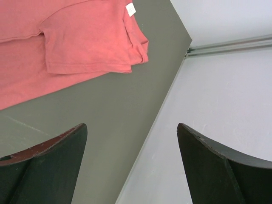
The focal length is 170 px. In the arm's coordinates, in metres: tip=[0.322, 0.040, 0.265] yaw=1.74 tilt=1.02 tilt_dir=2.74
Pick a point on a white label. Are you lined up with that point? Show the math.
White label: at (131, 9)
Spot straight below the gripper: (50, 106)
Gap right in the image: about 0.196 m
Gap up in the image: about 0.247 m
Image right, in the arm's axes = (cos(yaw), sin(yaw)) = (cos(1.74), sin(1.74)) = (-0.168, 0.986)
Image up, in the arm's axes = (-sin(yaw), cos(yaw)) = (-0.986, -0.168)
Move = gap right * image right + gap up * image up = 0.196 * (-0.168, 0.986) + 0.247 * (-0.986, -0.168) = (-0.276, 0.152) m
Target = tip + move = (0.322, 0.040) + (-0.276, 0.152) = (0.046, 0.192) m
Distance to move = sqrt((-0.276)^2 + 0.152^2) = 0.315 m
Lined up (within 0.02 m)? 0.315 >= 0.02, so no
